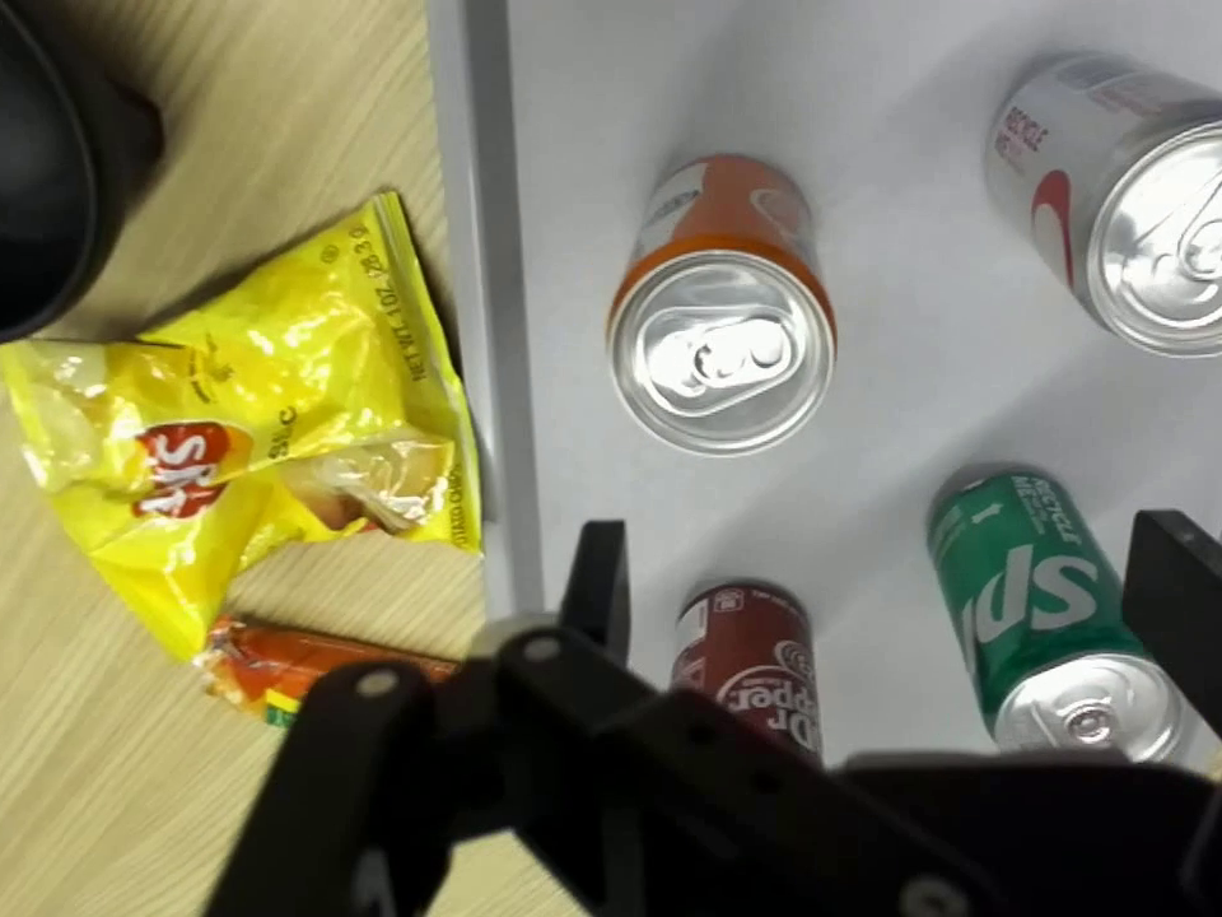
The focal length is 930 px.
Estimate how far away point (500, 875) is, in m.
0.480
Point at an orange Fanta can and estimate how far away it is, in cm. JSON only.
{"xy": [732, 203], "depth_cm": 24.3}
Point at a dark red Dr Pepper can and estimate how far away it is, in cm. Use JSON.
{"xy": [752, 650], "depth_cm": 34.0}
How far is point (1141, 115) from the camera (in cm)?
21.4
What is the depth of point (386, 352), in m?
0.308
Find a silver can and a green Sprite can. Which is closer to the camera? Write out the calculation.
Silver can: pixel (1064, 167), depth ≈ 23.2 cm
Green Sprite can: pixel (1013, 559), depth ≈ 30.1 cm
Comparison: 23.2 < 30.1
Closer: silver can
